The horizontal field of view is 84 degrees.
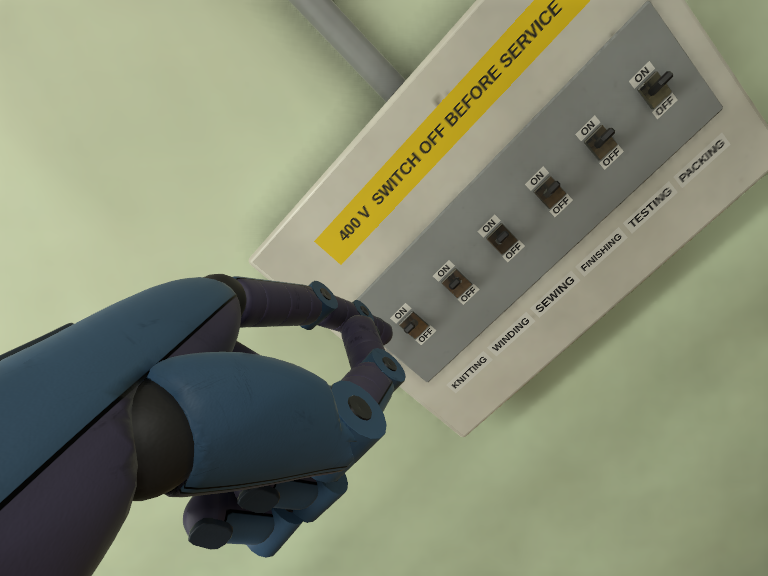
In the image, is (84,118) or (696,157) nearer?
(696,157)

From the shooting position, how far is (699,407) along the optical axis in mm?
680

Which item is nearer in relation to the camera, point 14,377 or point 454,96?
point 14,377

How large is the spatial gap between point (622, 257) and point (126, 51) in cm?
61.5

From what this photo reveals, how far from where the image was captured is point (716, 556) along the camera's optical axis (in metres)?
0.787

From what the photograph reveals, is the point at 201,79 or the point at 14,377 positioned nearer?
the point at 14,377

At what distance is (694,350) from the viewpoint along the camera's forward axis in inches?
25.44

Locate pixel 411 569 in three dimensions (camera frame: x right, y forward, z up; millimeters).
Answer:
(49, 754, -500)

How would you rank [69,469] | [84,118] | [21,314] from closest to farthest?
[69,469], [84,118], [21,314]

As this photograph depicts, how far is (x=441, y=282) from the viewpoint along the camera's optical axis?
0.484 meters

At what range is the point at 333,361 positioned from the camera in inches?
24.30

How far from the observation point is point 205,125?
1.671ft

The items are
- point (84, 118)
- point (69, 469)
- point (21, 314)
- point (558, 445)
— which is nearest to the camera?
point (69, 469)

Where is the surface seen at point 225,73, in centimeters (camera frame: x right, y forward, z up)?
(-18.4, 49.3, 24.9)

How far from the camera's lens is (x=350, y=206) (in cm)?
45.9

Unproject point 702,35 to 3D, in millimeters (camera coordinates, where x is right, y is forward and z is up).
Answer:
(320, 426, 253)

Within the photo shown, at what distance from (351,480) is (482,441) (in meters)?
0.220

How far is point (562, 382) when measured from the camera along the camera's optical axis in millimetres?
651

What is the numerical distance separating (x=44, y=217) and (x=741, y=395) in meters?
1.039

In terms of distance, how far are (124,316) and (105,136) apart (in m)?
0.535

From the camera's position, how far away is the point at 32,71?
0.482 metres

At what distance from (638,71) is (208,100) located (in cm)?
47.0

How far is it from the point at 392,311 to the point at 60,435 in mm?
437
